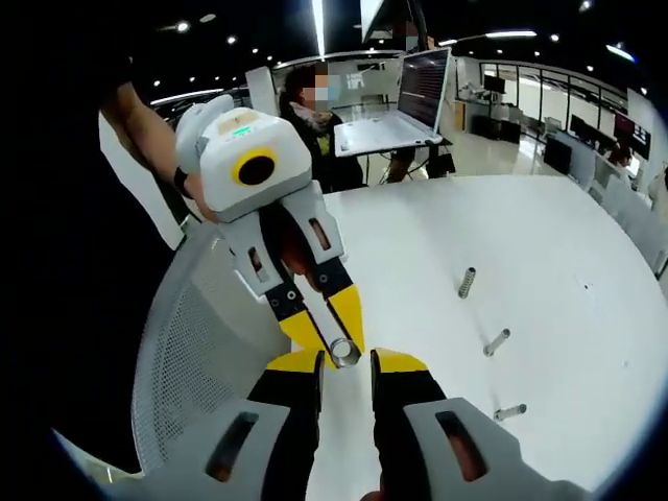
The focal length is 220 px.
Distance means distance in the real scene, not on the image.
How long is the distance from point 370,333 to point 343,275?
7.08 inches

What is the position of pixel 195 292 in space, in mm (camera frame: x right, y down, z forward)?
(-197, 50, 245)

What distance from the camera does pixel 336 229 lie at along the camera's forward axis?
6.24 inches

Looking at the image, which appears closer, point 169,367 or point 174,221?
point 169,367

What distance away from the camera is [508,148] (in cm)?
299.1

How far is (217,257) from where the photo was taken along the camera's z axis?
0.30 meters

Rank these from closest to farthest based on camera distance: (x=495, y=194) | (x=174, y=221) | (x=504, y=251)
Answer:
1. (x=504, y=251)
2. (x=495, y=194)
3. (x=174, y=221)

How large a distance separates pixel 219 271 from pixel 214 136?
0.809 ft

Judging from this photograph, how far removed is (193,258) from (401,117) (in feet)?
2.36

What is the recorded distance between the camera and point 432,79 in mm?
380

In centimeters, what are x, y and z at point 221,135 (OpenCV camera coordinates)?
(-6.9, -6.8, 9.8)

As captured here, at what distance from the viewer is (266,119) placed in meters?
0.10

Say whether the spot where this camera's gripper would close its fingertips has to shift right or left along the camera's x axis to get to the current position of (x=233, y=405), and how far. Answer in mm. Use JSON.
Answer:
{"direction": "left", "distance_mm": 41}

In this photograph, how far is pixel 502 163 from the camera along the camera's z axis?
244.4 centimetres

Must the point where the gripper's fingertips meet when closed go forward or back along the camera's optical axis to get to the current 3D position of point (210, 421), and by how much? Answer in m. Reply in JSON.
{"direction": "back", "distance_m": 0.082}

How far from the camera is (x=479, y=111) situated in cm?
327.2

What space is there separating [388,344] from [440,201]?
39.4cm

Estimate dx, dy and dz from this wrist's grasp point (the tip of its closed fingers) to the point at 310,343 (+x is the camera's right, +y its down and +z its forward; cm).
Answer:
(-2.6, -0.4, 1.0)

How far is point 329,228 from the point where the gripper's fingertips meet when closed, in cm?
8.9

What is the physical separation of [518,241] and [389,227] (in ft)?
0.98

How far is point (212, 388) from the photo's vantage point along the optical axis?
8.24 inches

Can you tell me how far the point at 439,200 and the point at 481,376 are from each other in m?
0.43

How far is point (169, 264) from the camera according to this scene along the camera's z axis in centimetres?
22.4

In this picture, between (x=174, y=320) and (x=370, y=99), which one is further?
(x=370, y=99)

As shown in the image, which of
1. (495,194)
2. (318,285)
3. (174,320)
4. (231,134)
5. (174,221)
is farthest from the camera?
(174,221)

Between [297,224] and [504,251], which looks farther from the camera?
[504,251]

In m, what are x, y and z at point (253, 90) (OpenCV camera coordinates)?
(-2.347, -4.287, 4.205)
